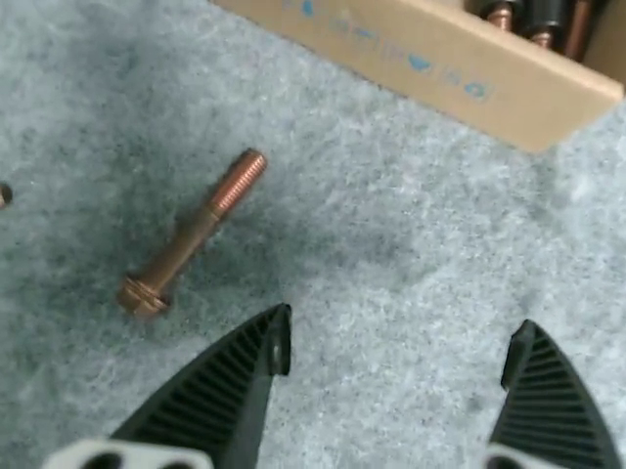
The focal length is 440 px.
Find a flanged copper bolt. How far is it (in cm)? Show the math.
Position in the image: (142, 295)
Opposite edges: (129, 311), (267, 164)
Span in pixels = √((267 − 129)² + (311 − 164)²) = 202 px
Real span ≈ 7.3 cm
Depth = focal length × real span / span in pixels = 440 × 7.3 / 202 = 15.9 cm
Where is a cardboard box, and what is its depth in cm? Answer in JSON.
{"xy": [428, 51], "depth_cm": 15.2}
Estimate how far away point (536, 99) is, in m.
0.149
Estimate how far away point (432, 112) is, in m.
0.182
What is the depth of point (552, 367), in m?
0.099
